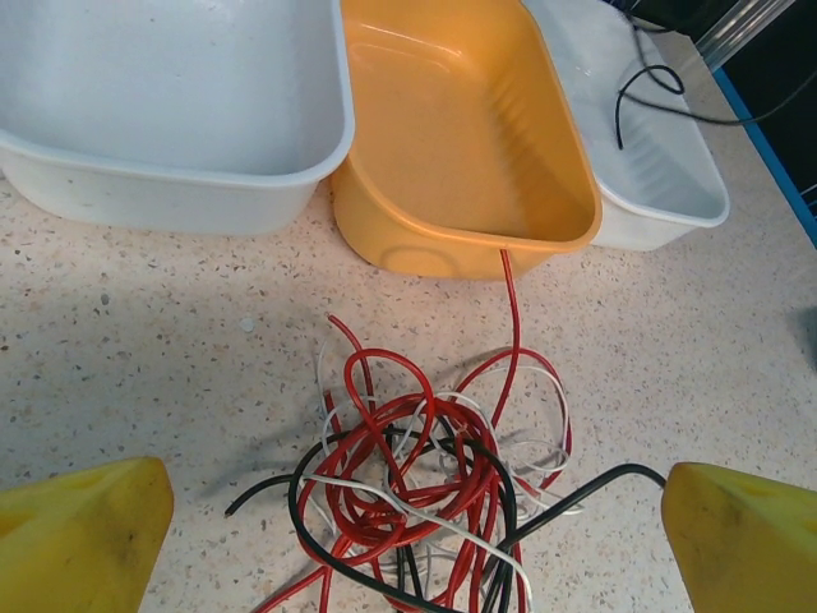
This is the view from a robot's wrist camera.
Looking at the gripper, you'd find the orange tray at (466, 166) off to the right in this shot.
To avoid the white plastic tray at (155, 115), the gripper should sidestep right.
